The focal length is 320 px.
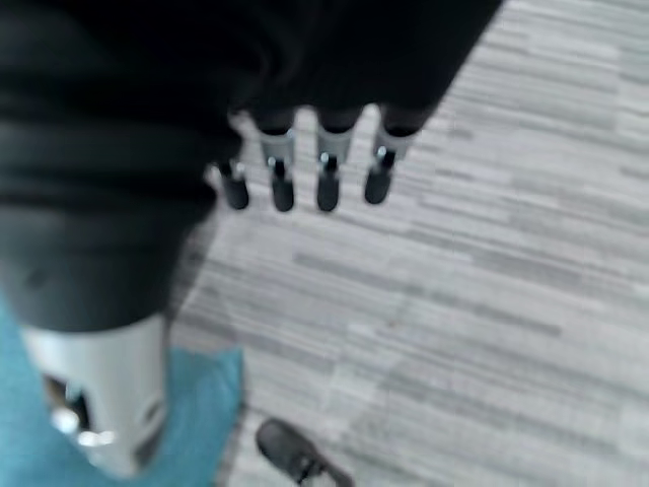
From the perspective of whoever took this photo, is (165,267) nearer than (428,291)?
Yes

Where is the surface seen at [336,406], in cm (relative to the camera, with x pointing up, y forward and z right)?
(-26.6, 58.0, 4.9)

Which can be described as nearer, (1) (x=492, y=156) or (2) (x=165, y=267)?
(2) (x=165, y=267)

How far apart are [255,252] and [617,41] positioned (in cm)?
106.2

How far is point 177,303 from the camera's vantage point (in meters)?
0.685

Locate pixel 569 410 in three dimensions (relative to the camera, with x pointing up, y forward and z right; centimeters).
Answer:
(-25.5, 53.8, 43.8)

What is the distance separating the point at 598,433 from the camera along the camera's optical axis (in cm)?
52.1

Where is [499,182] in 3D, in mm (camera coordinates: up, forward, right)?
(166, 692, 410)

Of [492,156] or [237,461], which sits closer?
[237,461]

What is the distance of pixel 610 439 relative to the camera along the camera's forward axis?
20.30 inches

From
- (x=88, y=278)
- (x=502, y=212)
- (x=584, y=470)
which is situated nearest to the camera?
(x=88, y=278)

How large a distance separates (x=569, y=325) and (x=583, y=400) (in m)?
0.127

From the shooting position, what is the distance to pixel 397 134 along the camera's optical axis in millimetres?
114

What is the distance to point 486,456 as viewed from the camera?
52.8 centimetres

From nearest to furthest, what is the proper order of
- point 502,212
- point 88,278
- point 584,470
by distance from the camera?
point 88,278
point 584,470
point 502,212

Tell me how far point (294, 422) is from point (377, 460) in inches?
6.05

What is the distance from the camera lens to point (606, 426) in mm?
523

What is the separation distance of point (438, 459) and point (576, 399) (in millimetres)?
257

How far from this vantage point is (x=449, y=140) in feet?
2.412

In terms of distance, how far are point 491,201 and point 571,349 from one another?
12.35 inches

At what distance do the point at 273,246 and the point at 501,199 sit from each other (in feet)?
1.619

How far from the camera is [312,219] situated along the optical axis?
0.698 meters

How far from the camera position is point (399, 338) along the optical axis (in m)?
0.604
